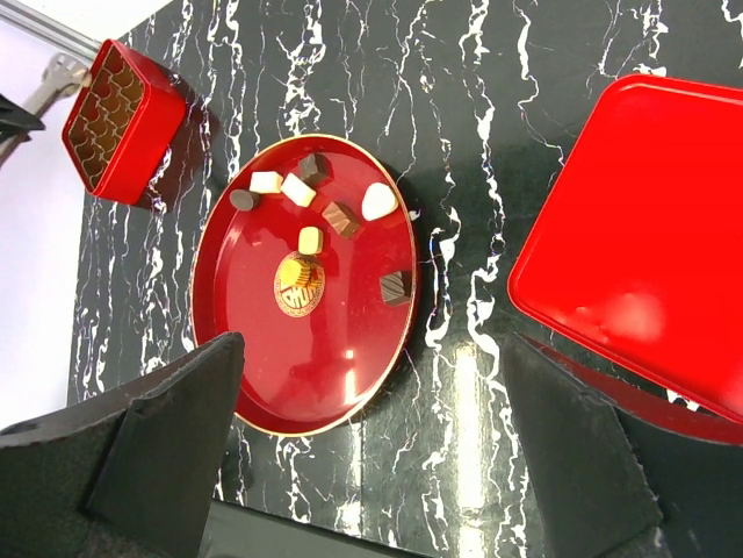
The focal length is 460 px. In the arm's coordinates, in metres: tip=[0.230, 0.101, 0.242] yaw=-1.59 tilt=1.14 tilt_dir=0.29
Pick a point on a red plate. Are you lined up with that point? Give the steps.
Red plate: pixel (316, 365)
Going straight down, the gripper lands at: (546, 355)
Gap right in the picture ≈ -0.220 m
Gap up in the picture ≈ -0.005 m
Picture right, in the arm's axes = (cos(yaw), sin(yaw)) = (cos(-1.59), sin(-1.59)) = (-0.019, -1.000)
Picture up, in the arm's axes = (-sin(yaw), cos(yaw)) = (1.000, -0.019)
Move = gap right · picture right + gap up · picture up = -0.220 · (-0.019, -1.000) + (-0.005) · (1.000, -0.019) = (-0.001, 0.220) m
Goal = tip + move = (0.230, 0.101) + (-0.001, 0.220) = (0.229, 0.321) m
Length of the move = √((-0.001)² + 0.220²) = 0.220 m
Lined up (within 0.02 m)? 0.220 ≥ 0.02, so no
